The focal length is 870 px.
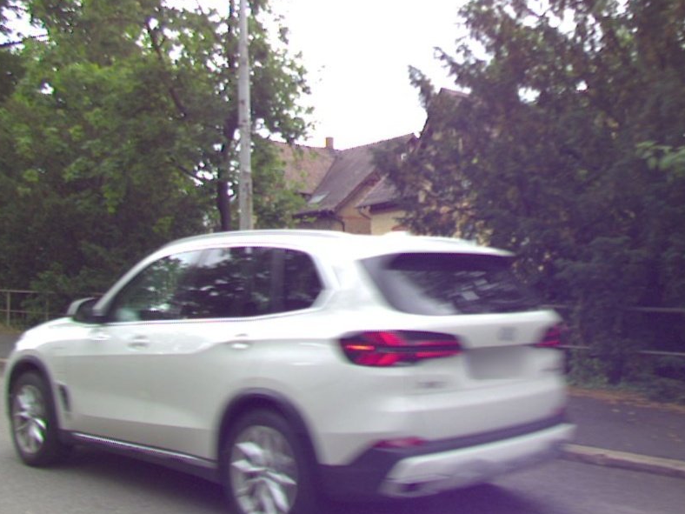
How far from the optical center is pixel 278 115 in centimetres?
1725

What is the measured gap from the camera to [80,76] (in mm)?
17032

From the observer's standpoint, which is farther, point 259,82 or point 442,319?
point 259,82

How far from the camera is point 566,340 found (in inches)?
150

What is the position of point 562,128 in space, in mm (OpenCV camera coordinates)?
(2514, -1420, 9658)

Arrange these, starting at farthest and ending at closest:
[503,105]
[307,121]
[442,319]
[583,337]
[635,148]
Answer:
[307,121] → [503,105] → [635,148] → [442,319] → [583,337]

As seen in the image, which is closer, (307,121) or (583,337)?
(583,337)

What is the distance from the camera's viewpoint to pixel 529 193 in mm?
11696

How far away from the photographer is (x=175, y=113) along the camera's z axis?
689 inches

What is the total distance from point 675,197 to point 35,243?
1546 centimetres

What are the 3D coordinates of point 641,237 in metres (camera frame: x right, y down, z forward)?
(3.72, -0.23, 10.41)

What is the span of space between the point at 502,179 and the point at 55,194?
14.7m

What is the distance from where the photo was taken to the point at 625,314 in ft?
13.6

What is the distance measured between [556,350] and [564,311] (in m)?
0.23

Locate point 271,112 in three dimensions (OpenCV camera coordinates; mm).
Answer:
(-1322, -2714, 16950)

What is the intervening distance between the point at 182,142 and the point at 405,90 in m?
6.02

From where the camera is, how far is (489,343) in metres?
3.89

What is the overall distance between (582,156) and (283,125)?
27.1 ft

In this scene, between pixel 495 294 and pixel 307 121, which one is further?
pixel 307 121

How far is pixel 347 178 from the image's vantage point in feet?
171

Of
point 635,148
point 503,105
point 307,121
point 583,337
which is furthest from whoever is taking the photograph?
point 307,121

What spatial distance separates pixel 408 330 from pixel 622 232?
6.79 m

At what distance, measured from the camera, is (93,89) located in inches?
757
